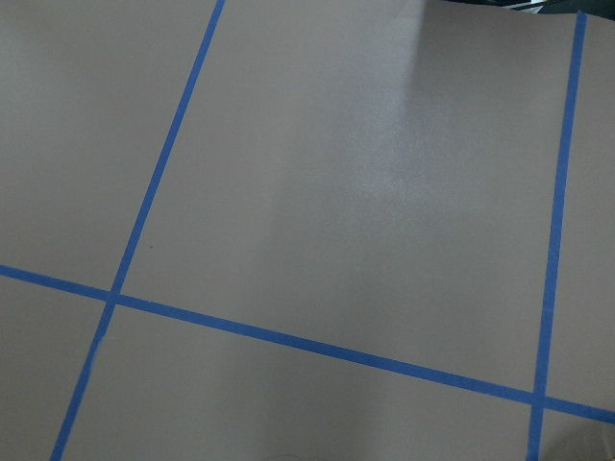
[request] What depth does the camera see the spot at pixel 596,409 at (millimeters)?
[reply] 374
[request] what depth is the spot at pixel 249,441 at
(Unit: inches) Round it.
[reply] 15
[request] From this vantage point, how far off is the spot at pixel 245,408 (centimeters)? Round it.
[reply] 40
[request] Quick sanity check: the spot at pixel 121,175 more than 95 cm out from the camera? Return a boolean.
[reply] false
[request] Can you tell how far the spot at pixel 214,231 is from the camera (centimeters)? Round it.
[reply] 45
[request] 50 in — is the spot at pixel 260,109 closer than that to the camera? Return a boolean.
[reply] true
